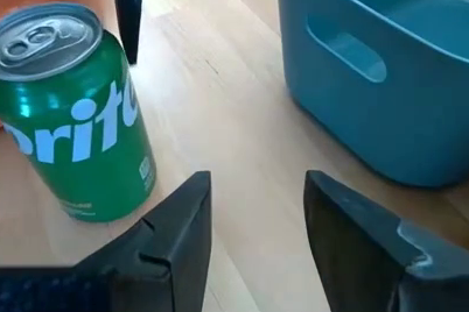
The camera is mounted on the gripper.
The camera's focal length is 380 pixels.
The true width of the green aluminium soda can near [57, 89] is 0.062 meters.
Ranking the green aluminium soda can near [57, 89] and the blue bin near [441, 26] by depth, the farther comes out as the blue bin.
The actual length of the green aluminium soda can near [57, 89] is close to 0.128 meters.
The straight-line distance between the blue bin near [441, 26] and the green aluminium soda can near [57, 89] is 0.353 meters.
